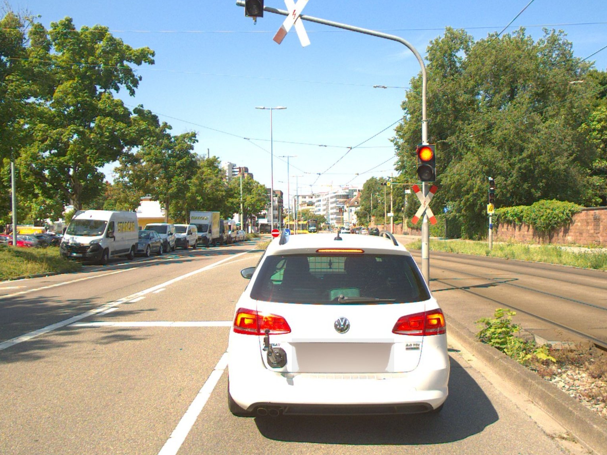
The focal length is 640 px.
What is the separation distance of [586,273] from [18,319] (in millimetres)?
14287

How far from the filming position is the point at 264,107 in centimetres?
4902

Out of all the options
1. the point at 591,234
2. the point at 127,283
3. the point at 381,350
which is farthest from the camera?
the point at 591,234

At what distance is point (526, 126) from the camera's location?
5083 cm

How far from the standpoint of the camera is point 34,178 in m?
30.9

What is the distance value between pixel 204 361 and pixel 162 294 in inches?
313

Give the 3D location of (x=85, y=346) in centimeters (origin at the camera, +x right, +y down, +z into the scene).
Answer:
(-278, 145, 831)

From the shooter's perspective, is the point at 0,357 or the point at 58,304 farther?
the point at 58,304

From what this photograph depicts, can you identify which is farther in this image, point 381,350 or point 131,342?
point 131,342

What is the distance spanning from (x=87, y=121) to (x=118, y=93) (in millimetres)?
2621

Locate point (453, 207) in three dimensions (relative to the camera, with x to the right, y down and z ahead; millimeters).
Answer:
(14172, -1801, 59994)

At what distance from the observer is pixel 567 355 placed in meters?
7.26

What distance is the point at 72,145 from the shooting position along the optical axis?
3254 centimetres

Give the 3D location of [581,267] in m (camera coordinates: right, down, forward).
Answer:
(8.68, 1.20, 19.71)

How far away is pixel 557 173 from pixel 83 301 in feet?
151

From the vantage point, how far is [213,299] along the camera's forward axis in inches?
536

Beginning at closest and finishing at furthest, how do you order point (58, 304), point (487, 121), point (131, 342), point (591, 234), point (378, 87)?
point (131, 342), point (58, 304), point (378, 87), point (591, 234), point (487, 121)

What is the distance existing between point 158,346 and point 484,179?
46.3m

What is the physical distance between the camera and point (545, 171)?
165 feet

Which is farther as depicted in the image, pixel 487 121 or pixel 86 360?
pixel 487 121

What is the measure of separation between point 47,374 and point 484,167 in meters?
47.6

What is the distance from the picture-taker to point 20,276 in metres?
22.7

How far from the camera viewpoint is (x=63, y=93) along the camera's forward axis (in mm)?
32395
